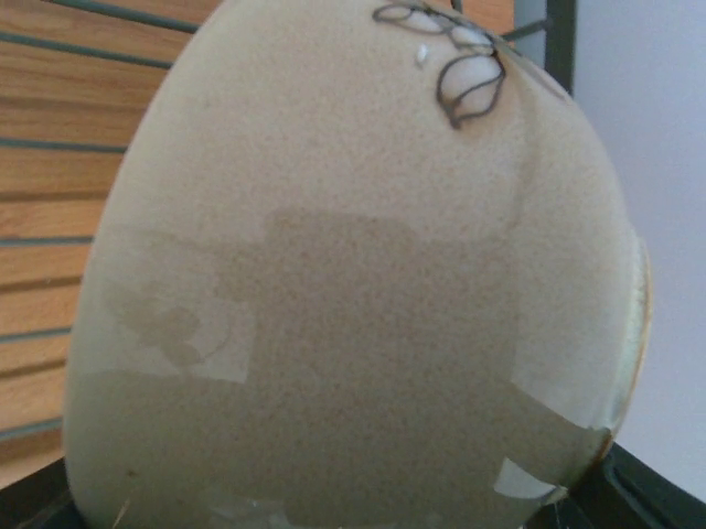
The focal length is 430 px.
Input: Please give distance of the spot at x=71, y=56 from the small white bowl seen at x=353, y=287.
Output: Around 15.1 centimeters, point to point.
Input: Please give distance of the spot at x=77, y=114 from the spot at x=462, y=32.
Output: Around 14.2 centimeters, point to point.
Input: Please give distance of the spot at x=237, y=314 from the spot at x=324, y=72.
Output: Around 3.7 centimeters, point to point.
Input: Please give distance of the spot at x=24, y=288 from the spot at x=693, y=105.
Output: Around 37.3 centimeters, point to point.
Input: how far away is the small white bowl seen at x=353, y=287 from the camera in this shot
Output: Approximately 6.0 centimeters.
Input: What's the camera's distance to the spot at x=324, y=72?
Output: Close to 6.2 centimeters.
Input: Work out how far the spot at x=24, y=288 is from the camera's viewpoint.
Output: Roughly 14.5 centimeters from the viewpoint.
